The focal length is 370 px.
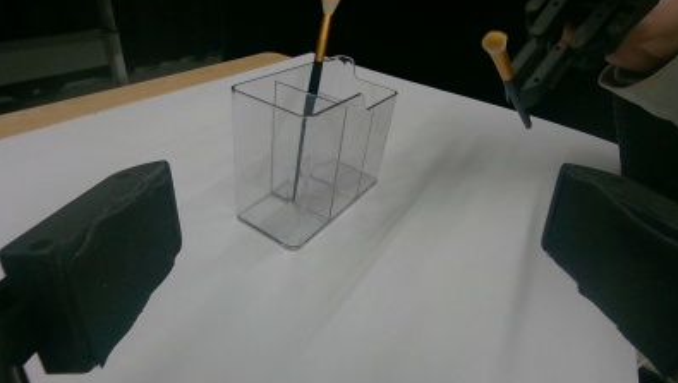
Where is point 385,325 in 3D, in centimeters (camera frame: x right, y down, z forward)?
(2.7, 7.8, 21.8)

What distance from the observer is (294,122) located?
212 millimetres

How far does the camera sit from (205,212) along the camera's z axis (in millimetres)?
283

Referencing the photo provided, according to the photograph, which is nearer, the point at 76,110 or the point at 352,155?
the point at 352,155

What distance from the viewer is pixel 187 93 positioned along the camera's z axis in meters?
0.470

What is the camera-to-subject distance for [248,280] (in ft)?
0.766

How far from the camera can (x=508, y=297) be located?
0.815 feet

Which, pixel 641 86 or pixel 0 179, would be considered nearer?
pixel 0 179

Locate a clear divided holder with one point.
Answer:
(314, 148)

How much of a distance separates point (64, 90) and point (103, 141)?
1.939m

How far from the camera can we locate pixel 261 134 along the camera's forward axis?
23.0cm

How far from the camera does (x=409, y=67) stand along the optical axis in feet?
2.955

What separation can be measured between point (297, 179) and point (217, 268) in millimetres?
78

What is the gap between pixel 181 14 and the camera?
7.482 ft

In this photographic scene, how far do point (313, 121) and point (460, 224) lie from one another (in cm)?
16.8

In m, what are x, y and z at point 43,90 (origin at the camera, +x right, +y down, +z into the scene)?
(-1.437, -0.493, 1.782)

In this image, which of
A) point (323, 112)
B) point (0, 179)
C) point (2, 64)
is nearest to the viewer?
point (323, 112)

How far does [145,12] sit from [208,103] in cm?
210.0
